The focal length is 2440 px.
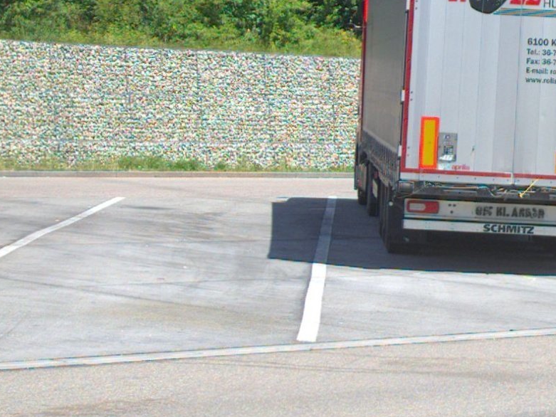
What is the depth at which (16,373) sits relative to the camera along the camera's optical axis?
1664 cm

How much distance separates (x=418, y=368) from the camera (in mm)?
16735

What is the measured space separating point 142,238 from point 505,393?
49.3 feet

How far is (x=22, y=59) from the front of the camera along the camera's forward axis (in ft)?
163

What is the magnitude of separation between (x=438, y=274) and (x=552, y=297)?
242 centimetres

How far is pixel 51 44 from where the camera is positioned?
5034 cm

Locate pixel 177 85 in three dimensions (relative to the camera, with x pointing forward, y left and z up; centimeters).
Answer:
(5252, 216, 264)

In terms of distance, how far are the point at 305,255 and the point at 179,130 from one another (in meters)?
24.6

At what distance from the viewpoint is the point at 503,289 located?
24.5m

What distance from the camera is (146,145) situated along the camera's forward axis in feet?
169

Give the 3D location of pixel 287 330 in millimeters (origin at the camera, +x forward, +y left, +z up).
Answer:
(19845, -73, -983)

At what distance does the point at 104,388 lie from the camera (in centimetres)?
1509

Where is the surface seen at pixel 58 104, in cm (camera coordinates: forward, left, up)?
(5018, 450, 210)

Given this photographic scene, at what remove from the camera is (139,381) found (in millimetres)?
15749

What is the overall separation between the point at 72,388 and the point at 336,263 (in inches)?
477

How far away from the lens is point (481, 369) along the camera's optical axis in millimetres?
16691

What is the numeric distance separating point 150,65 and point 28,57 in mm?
3201
